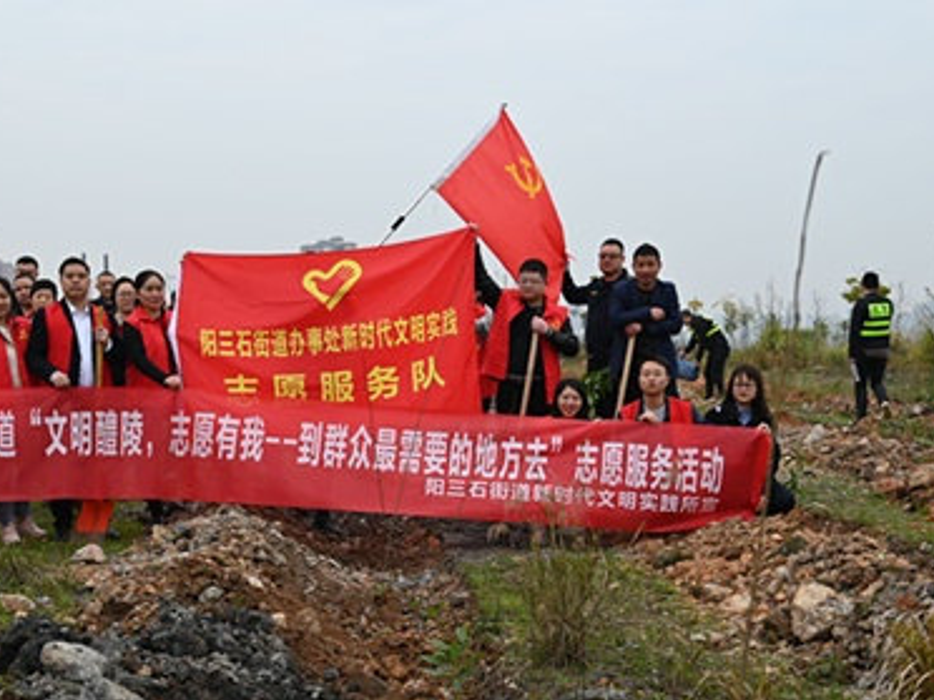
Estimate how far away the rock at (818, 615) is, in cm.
523.8
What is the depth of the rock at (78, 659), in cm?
418.0
